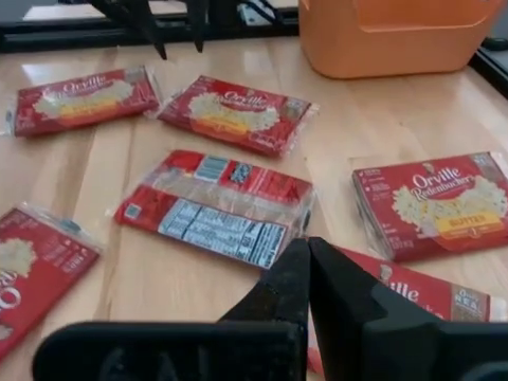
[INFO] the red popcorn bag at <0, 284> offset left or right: Left: 21.4cm.
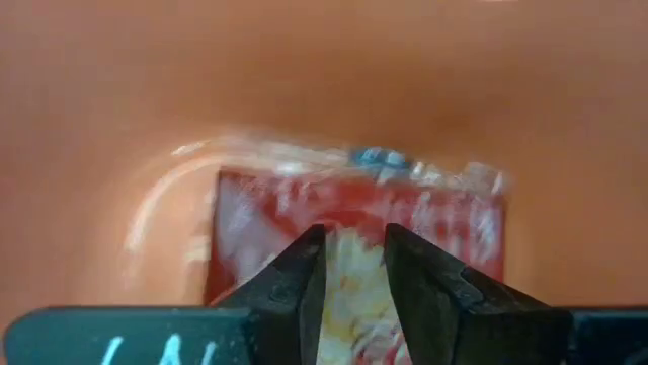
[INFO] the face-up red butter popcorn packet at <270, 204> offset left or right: Left: 3.0cm.
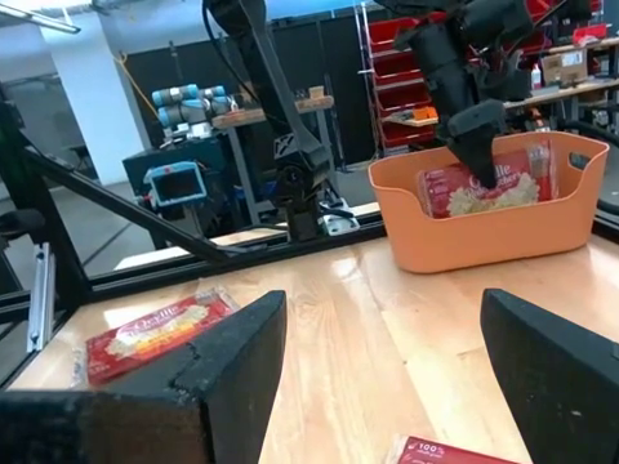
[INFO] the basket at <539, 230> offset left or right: Right: 21.1cm.
